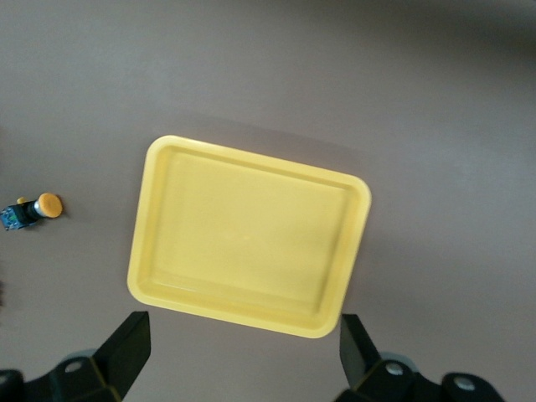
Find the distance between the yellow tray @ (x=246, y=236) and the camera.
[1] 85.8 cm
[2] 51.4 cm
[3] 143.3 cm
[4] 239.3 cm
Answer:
2
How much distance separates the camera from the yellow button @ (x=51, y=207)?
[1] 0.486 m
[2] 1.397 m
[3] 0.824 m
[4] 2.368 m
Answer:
1
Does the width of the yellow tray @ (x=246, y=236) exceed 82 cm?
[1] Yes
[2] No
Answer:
2
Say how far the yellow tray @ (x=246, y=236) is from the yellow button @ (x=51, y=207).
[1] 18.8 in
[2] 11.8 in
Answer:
2
